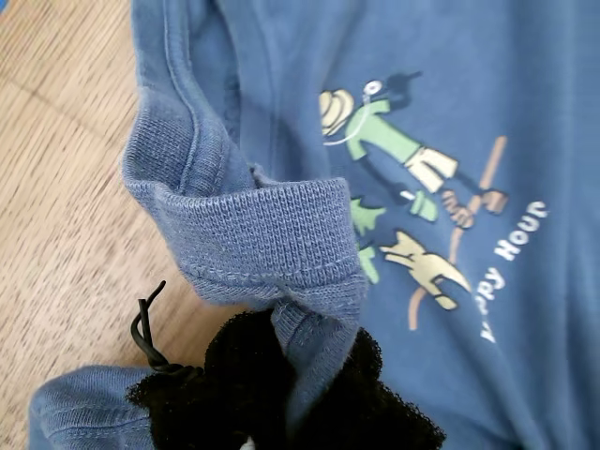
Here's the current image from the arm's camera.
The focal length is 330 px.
### what's the real distance the surface at (113, 306) to the surface at (14, 316)
(in cm) Spell it out.
four centimetres

### Give me the direct distance from the surface at (86, 216) to the surface at (172, 309). (in cm) Spell it out.
six centimetres

### Report the depth value at the surface at (8, 277). (in cm) Spell it out.
fourteen centimetres

### Estimate depth: the surface at (113, 306). (in cm) Spell it out.
fourteen centimetres

### Determine whether the surface at (14, 316) is positioned at a distance of less than 7.1 centimetres from the camera. Write 1 for yes and 0 for no.
0

